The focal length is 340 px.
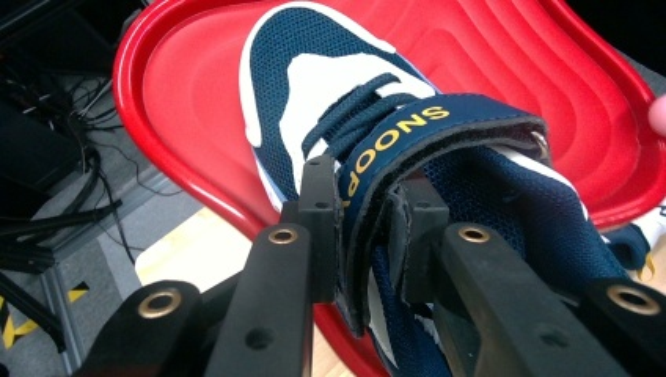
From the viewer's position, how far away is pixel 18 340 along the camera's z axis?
4.155ft

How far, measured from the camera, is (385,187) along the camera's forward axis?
0.301 ft

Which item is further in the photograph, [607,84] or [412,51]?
[607,84]

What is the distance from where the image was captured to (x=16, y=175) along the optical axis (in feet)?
4.202

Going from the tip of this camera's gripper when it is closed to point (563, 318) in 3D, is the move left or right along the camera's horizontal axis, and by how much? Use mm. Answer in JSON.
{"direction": "right", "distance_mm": 27}

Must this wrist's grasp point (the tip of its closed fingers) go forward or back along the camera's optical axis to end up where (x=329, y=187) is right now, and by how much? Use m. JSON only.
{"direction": "back", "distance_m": 0.018}

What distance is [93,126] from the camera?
1.580 metres

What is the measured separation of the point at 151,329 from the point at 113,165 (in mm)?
1725

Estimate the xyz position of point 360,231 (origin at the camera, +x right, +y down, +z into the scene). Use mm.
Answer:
(7, 12, 94)

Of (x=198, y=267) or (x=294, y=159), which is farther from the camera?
(x=198, y=267)

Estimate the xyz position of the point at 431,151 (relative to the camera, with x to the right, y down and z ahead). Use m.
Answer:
(0.026, -0.010, 0.091)

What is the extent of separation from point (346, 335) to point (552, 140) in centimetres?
19.2

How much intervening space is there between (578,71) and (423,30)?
121 millimetres

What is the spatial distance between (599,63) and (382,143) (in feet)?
0.814

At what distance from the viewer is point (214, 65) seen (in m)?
0.203

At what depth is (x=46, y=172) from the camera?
137.5cm

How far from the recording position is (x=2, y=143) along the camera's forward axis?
119.8 centimetres

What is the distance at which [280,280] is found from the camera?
63mm

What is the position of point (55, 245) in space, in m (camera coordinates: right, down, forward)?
(-1.132, 0.233, 1.379)

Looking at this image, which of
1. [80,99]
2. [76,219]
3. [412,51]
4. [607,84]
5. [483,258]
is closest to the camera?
[483,258]

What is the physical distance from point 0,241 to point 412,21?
1.601 m

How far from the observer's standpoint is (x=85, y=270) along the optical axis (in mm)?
1339

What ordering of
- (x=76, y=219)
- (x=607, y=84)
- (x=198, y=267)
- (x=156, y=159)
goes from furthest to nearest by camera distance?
(x=76, y=219)
(x=198, y=267)
(x=607, y=84)
(x=156, y=159)

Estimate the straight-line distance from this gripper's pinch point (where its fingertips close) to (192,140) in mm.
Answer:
128

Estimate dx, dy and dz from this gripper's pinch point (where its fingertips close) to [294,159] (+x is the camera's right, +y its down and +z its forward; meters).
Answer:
(-0.027, -0.015, 0.036)

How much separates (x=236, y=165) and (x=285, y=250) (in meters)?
0.139
